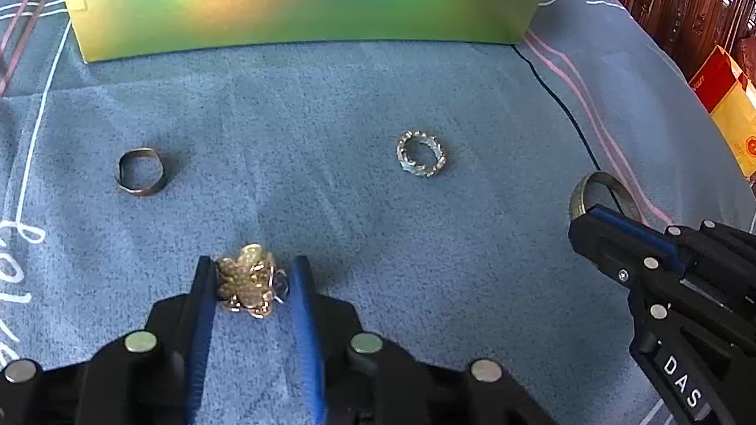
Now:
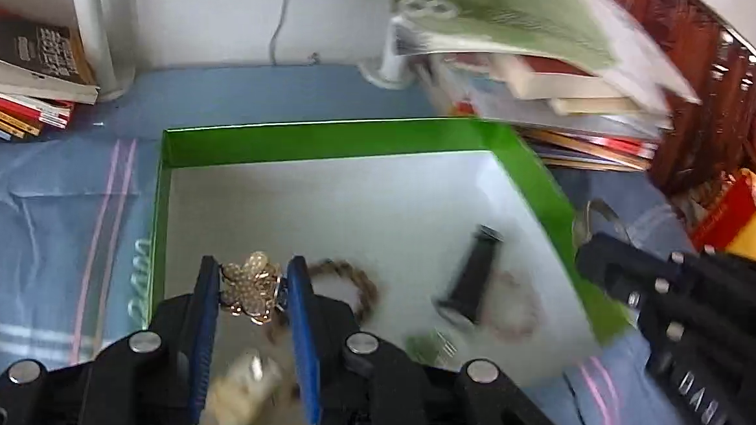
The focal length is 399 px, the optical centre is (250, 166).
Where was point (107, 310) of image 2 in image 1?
out of view
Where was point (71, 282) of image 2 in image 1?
out of view
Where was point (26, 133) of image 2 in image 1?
out of view
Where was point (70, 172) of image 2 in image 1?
out of view
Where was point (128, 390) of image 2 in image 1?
on the gripper
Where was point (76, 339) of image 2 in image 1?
[25, 8]
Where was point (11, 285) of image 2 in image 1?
out of view
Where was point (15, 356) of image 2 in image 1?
out of view
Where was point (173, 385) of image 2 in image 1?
on the gripper
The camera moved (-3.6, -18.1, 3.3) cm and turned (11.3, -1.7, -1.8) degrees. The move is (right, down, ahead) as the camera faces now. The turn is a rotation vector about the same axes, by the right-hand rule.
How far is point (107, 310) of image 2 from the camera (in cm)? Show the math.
Match in image 1: out of view, so can't triangulate
Estimated depth ≈ 24.3 cm
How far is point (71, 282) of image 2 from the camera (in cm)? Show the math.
Match in image 1: out of view, so can't triangulate
Estimated depth ≈ 25.6 cm
